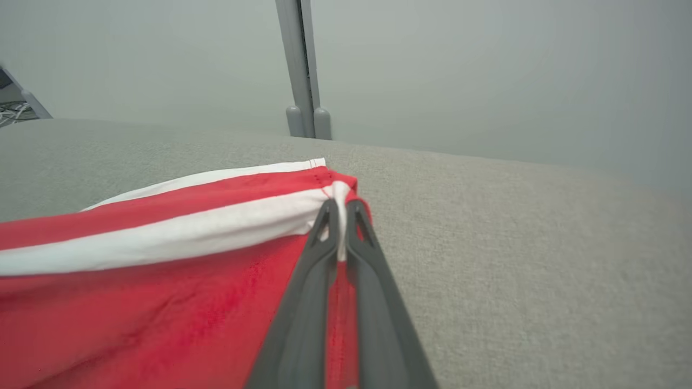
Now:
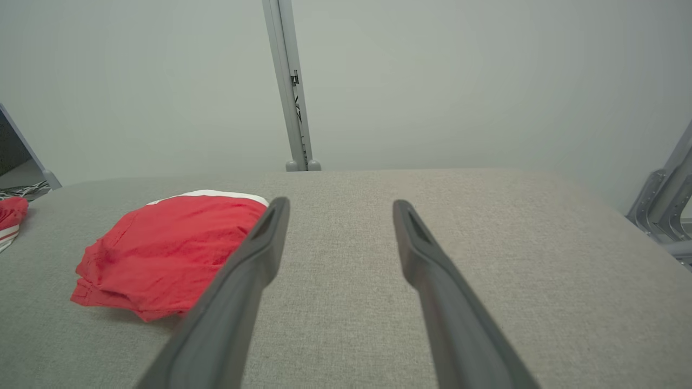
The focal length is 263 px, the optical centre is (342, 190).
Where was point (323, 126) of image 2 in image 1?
[336, 63]
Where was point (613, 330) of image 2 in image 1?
out of view
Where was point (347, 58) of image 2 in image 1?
out of view
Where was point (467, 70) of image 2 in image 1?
out of view
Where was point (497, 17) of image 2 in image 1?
out of view
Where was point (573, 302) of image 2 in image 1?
out of view
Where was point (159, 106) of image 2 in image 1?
[124, 17]
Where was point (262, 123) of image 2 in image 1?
[255, 51]
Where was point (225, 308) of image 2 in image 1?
on the gripper
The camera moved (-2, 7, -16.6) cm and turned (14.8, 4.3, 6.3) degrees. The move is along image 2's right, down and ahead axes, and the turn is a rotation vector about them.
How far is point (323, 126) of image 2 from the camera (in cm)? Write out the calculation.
Same point in image 1: (336, 63)
Lens distortion: small
Corrected for the turn = (336, 63) rotated by (-14.8, -4.3, -6.3) degrees = (308, 141)
Parallax in x = 308 − 323 = -15 px
Pixels from centre = 308 − 342 = -34 px
Depth = (focal length × move right − pixels from centre × move ahead) / parallax = (263 × (-2) − (-34) × (-16.6)) / (-15) = (-526 − 564.4) / (-15) = -1090.4 / (-15) = 72.7 cm
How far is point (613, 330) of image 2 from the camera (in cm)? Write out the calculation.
Same point in image 1: out of view, so can't triangulate
Depth by eye ≈ 20.2 cm
